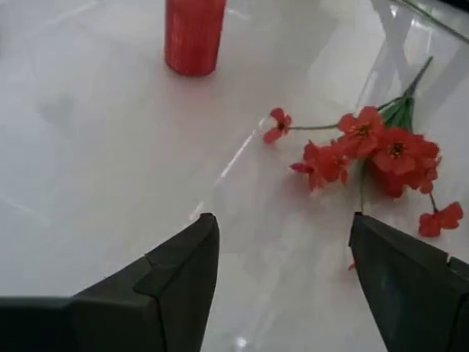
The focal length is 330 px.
Question: Someone named the side of the red spray @ (377, 155) that the vase @ (194, 28) is on and got it wrong. Which side did they name, left or right?
Answer: right

Question: If the photo is cropped starting at the upper edge, would the red spray @ (377, 155) be removed before the vase @ (194, 28)?
Answer: no

Question: From the viewpoint of someone standing in front of the camera but facing away from the lens, on which side, left or right, does the vase @ (194, 28) sit relative to the red spray @ (377, 155)?
Answer: left

Question: Picture a shutter sliding down over the image from the top. Which gets covered first: the vase @ (194, 28) or the red spray @ (377, 155)?
Answer: the vase

